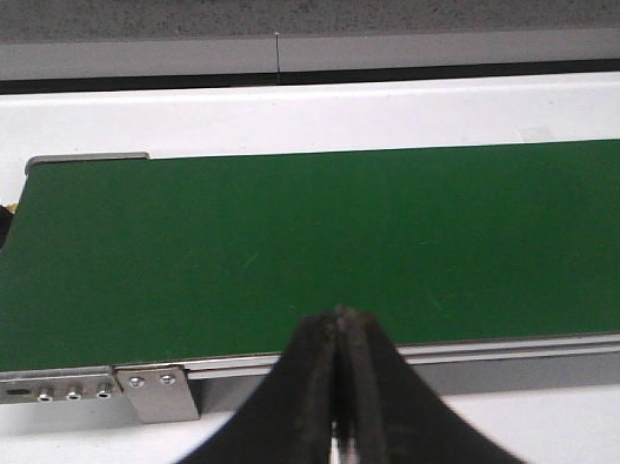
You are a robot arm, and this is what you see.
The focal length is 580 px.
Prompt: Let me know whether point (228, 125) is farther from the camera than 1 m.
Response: No

